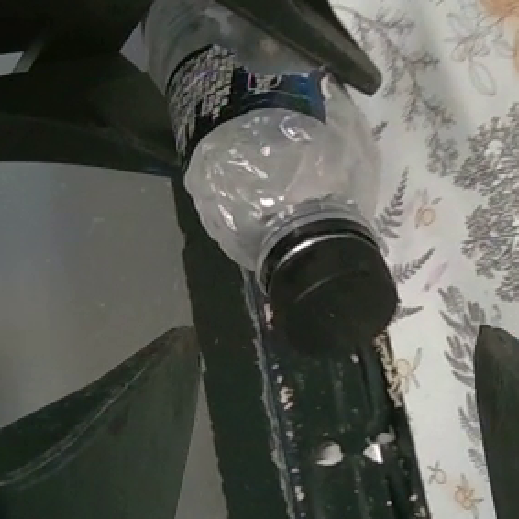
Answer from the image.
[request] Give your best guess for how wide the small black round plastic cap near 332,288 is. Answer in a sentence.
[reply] Measured across, the small black round plastic cap near 332,288 comes to 30mm.
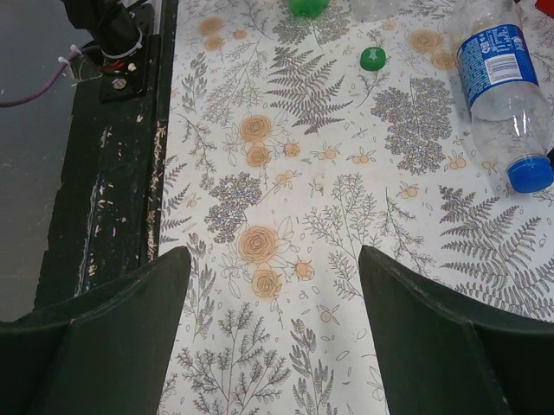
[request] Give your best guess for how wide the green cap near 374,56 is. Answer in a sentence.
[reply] Measured across, the green cap near 374,56 comes to 29mm.
